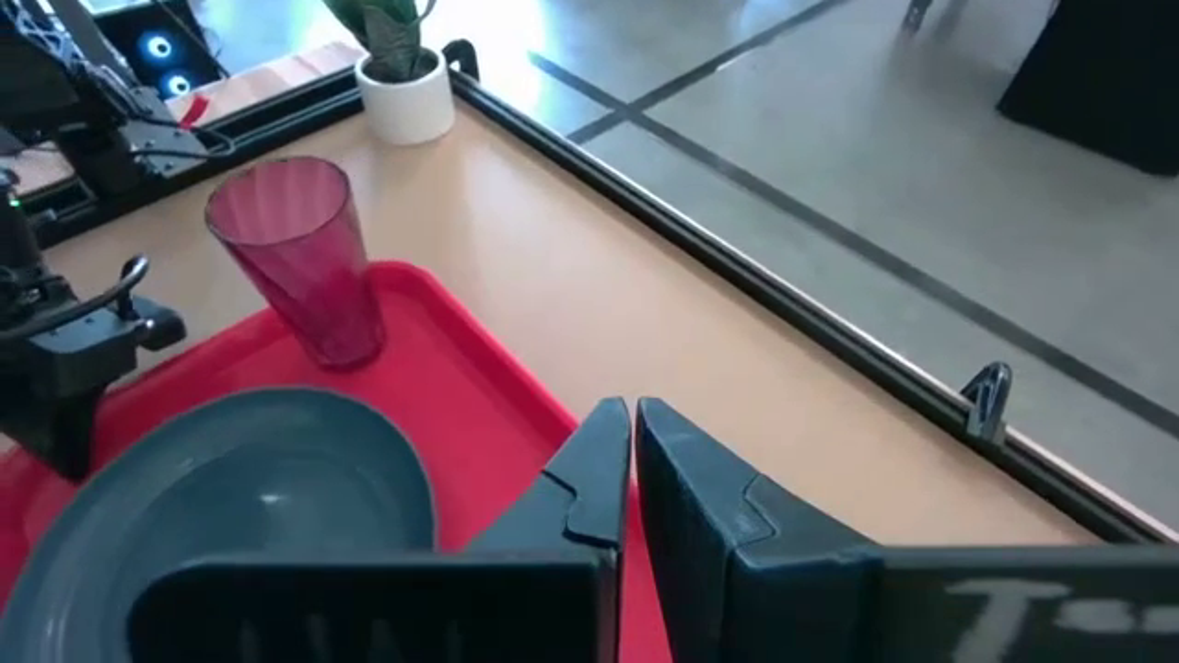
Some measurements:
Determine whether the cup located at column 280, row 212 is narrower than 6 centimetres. no
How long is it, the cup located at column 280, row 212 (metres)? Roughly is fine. 0.15 metres
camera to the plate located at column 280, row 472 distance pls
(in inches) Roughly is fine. 16 inches
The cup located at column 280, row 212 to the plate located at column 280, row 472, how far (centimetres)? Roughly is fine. 18 centimetres
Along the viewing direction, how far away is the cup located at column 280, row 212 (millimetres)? 413 millimetres
